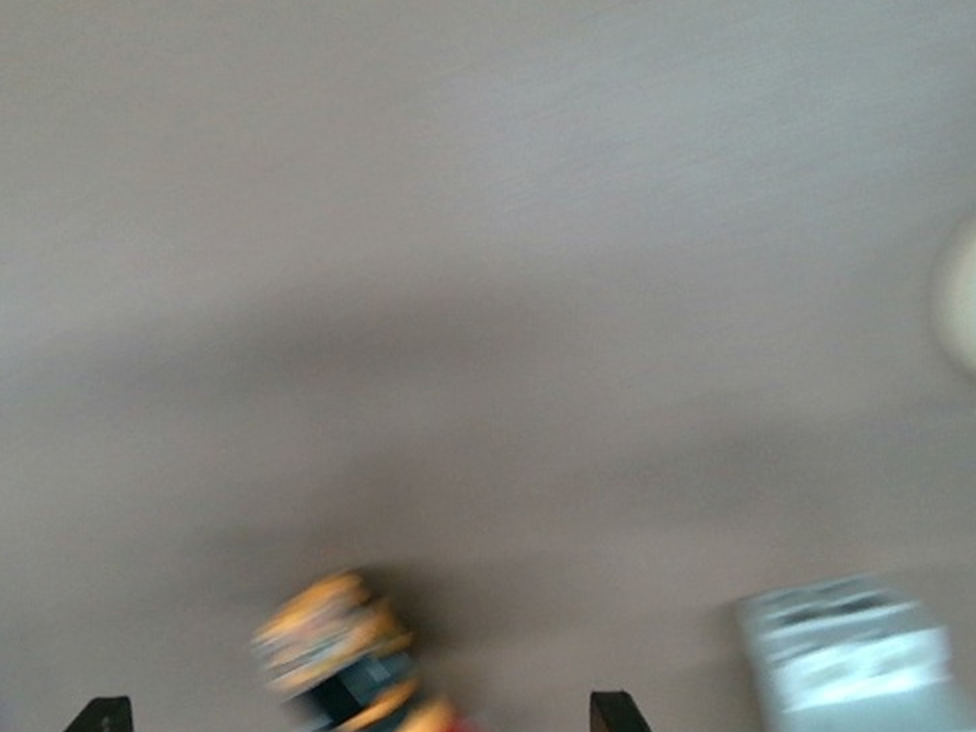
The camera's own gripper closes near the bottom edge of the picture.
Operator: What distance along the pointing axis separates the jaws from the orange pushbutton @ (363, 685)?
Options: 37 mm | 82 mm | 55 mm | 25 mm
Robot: 82 mm
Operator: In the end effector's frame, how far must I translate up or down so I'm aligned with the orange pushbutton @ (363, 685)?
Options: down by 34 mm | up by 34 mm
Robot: down by 34 mm
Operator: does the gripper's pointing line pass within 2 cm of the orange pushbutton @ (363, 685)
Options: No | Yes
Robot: No
